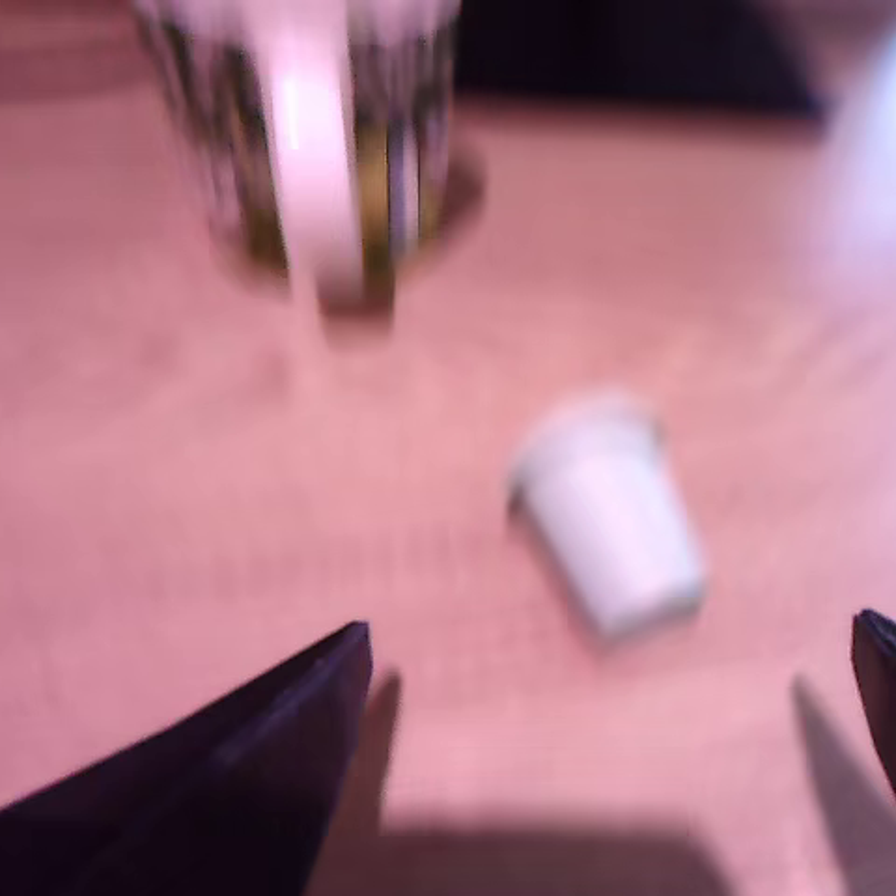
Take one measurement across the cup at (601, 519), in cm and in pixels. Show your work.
Physical size: about 2.9 cm
Edge pixels: (545, 540), (677, 491)
Apparent size = sqrt((677 - 545)^2 + (540 - 491)^2) = 141 px
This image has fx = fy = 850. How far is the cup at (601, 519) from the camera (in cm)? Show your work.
Distance from the camera = focal length * physical size / apparent size = 850 * 2.9 / 141 = 17.5 cm
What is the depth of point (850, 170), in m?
0.323
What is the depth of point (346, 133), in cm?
18.6
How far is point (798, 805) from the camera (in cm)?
15.2
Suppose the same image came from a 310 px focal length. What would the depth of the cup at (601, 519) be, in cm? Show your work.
Distance from the camera = focal length * physical size / apparent size = 310 * 2.9 / 141 = 6.4 cm
